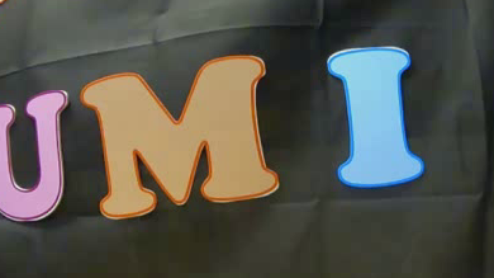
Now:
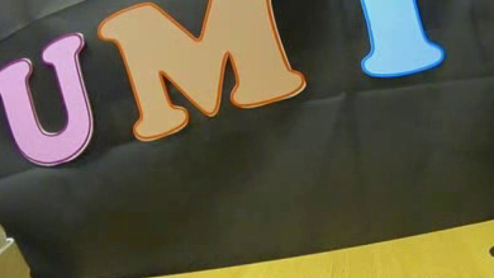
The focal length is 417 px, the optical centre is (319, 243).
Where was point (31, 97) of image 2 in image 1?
[9, 146]
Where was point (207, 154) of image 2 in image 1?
[170, 241]
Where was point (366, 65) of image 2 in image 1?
[342, 172]
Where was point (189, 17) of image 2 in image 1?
[172, 95]
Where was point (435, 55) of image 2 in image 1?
[414, 168]
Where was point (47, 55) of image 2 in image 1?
[31, 107]
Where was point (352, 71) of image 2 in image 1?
[328, 177]
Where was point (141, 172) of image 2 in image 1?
[103, 246]
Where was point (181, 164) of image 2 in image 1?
[144, 247]
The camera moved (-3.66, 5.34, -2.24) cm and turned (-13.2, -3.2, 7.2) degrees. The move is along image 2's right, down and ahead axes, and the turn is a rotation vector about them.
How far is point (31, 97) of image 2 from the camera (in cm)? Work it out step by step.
Same point in image 1: (9, 146)
Lens distortion: too large to triangulate
Depth by eye ≈ 72.3 cm
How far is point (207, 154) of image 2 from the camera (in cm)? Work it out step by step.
Same point in image 1: (170, 241)
Lens distortion: too large to triangulate
Depth by eye ≈ 80.1 cm
